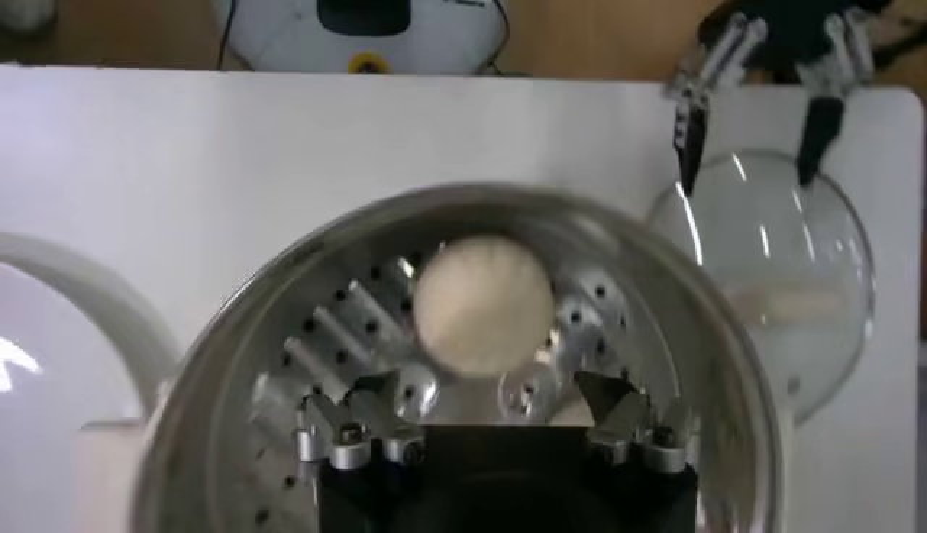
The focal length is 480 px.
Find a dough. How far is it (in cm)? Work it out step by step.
Pixel: (484, 297)
Edges: (413, 306), (554, 306)
Apparent size = 554 - 413 = 141 px
Actual size: about 7.5 cm
Distance from the camera = focal length * actual size / apparent size = 480 * 7.5 / 141 = 25.5 cm
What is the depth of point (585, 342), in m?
0.29
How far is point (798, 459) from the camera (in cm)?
49.4
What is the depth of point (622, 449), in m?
0.14
